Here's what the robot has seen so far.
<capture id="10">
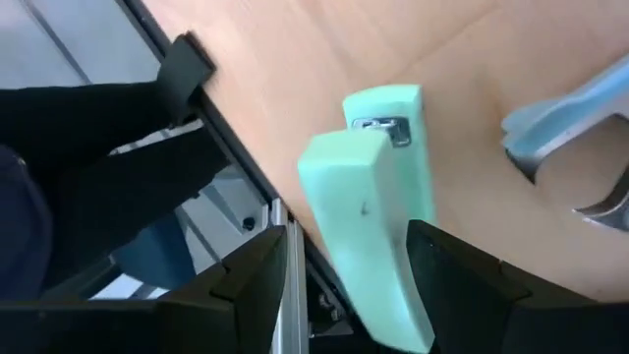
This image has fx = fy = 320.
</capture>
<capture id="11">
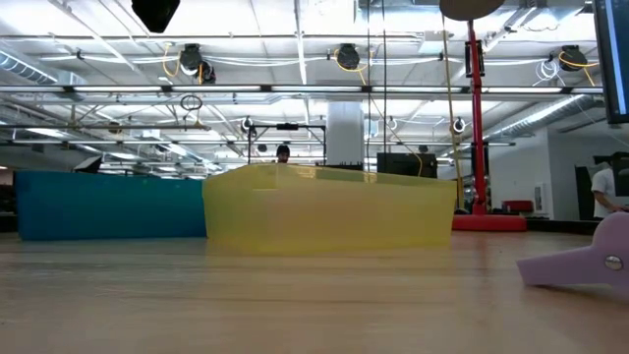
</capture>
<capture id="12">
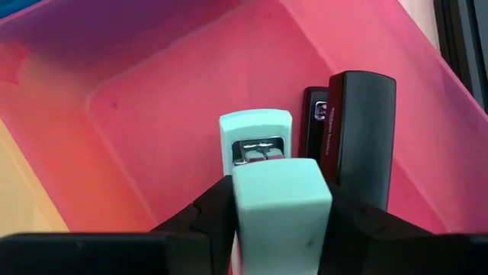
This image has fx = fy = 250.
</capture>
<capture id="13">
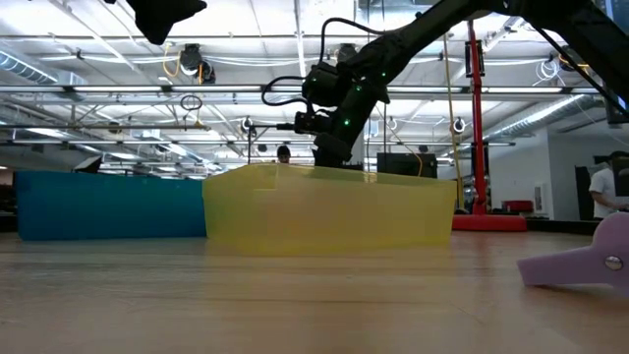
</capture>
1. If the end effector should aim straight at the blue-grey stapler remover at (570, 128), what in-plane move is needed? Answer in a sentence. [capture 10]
The offset is 2.6 inches right and 1.5 inches up.
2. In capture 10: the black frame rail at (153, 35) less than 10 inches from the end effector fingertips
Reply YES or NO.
YES
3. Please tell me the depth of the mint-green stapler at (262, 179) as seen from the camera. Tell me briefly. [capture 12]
About 3.1 inches from the camera.
